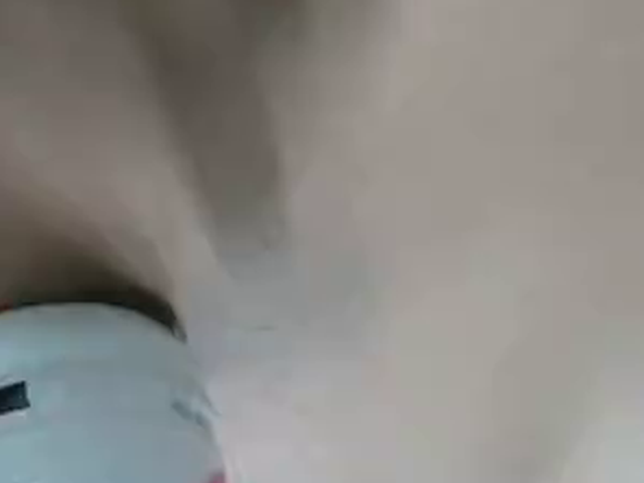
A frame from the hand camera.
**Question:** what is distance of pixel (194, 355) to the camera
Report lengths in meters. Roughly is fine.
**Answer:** 0.18 m

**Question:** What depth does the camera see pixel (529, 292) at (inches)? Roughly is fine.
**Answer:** 8 in

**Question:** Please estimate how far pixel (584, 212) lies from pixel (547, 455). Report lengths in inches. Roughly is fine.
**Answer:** 6 in

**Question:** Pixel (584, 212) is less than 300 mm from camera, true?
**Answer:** yes

